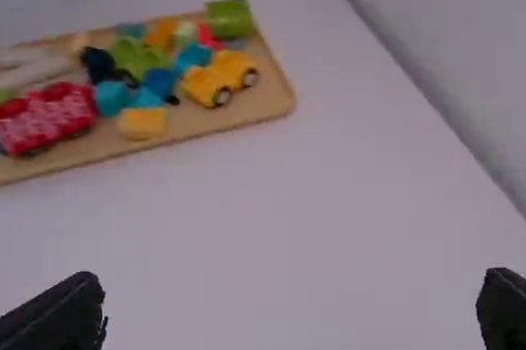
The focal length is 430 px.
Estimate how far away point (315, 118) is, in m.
0.532
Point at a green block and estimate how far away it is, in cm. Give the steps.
Location: (229, 16)
Opposite edges: (207, 21), (251, 17)
Span in pixels = √((251 − 207)² + (21 − 17)²) = 44 px
Real span ≈ 6.4 cm
Distance = focal length × real span / span in pixels = 430 × 6.4 / 44 = 62.5 cm
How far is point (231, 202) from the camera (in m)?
0.444
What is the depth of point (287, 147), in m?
0.498
